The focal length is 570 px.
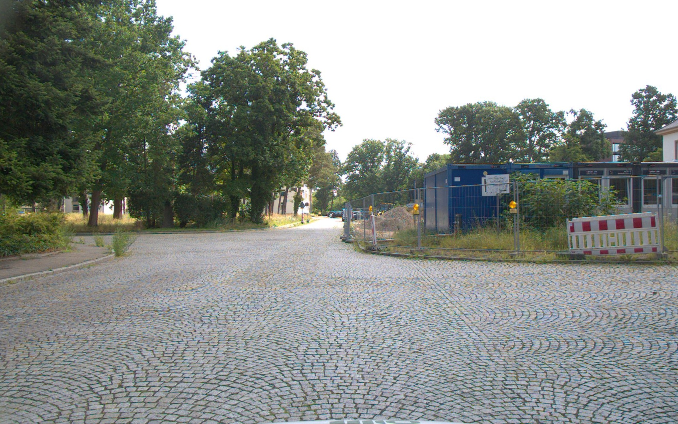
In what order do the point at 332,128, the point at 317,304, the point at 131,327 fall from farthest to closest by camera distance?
the point at 332,128 > the point at 317,304 > the point at 131,327

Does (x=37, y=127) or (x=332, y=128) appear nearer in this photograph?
(x=37, y=127)

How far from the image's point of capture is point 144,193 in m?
48.8

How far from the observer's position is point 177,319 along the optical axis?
8042mm

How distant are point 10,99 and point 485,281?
14.1 m

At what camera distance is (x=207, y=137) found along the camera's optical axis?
52.2 metres

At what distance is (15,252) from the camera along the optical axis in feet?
60.4

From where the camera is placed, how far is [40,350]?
20.4 feet

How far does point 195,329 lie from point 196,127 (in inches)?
1801

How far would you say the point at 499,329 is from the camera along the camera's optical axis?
751 cm

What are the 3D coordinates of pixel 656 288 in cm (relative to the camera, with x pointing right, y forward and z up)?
(572, 1046, -140)

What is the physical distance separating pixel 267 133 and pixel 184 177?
8.49 m

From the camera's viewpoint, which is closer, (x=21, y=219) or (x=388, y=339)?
(x=388, y=339)

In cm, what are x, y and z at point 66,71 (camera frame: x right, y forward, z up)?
(-906, 1855, 426)

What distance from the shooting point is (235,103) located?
58111 mm

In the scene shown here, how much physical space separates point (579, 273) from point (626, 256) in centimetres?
236

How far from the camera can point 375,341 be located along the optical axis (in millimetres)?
6804

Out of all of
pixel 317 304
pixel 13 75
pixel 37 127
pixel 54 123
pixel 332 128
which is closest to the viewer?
pixel 317 304

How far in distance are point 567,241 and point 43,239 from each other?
1846 cm

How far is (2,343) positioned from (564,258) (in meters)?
12.5

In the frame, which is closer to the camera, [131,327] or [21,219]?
[131,327]

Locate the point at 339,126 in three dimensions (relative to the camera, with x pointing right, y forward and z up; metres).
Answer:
(-0.53, 57.95, 7.92)

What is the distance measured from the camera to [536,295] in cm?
1000
